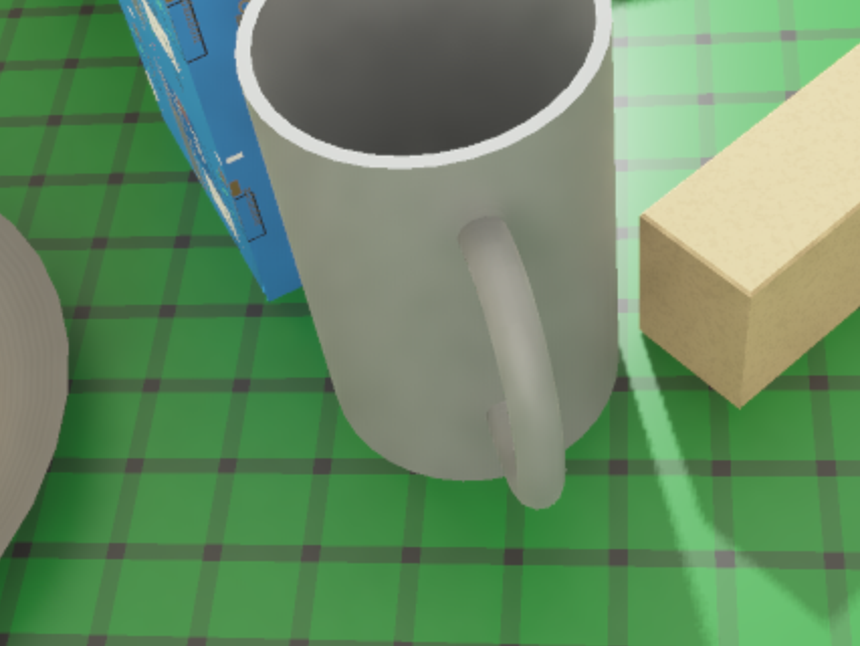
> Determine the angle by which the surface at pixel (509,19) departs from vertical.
0°
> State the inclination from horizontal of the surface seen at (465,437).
90°
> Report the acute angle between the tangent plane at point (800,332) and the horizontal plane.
90°
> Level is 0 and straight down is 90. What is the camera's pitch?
53°
